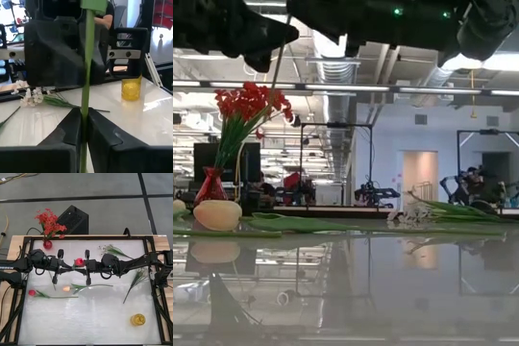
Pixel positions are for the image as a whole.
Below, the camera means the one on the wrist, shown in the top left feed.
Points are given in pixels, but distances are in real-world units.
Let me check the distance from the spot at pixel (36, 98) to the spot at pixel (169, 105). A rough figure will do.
Roughly 463 mm
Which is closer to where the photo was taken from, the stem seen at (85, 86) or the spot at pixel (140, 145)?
The spot at pixel (140, 145)
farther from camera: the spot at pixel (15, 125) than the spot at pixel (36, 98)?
No
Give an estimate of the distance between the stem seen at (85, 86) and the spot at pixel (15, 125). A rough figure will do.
Roughly 468 mm
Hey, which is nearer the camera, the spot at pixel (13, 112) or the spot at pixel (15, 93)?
The spot at pixel (13, 112)
